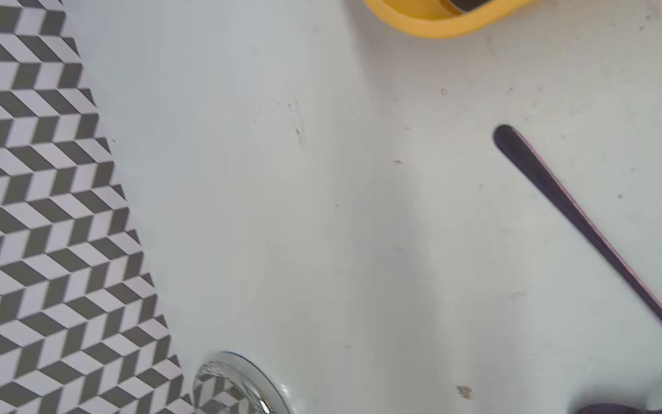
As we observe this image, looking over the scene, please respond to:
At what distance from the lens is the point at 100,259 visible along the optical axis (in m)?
0.484

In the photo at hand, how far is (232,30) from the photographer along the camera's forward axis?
33.8cm

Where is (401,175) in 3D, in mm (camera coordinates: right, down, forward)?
(46, -17, 270)

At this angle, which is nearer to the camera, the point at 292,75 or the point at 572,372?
the point at 572,372

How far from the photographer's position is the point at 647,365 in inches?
8.03

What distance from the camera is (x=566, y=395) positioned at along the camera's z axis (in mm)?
233

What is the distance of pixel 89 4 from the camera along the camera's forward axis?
45.9 centimetres

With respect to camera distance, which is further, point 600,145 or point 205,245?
point 205,245

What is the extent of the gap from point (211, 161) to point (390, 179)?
188 millimetres

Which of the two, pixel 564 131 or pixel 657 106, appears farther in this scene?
pixel 564 131

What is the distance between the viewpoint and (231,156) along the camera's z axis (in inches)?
14.75

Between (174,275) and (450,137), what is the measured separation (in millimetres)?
361

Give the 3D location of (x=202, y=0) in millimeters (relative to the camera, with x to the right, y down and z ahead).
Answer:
(-97, -147, 351)

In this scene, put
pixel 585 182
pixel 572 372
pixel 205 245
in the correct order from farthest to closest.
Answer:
pixel 205 245 > pixel 572 372 > pixel 585 182

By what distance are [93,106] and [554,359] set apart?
506 mm

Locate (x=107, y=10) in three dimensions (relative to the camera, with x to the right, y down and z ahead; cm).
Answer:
(-21.3, -17.5, 44.2)

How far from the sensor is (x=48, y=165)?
18.09 inches

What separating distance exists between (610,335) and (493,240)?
73 mm

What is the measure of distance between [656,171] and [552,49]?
0.069 meters

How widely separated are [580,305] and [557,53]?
11.9 cm

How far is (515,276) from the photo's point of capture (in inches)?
9.35

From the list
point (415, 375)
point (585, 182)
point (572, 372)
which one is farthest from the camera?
point (415, 375)

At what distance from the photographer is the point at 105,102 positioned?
0.490 metres
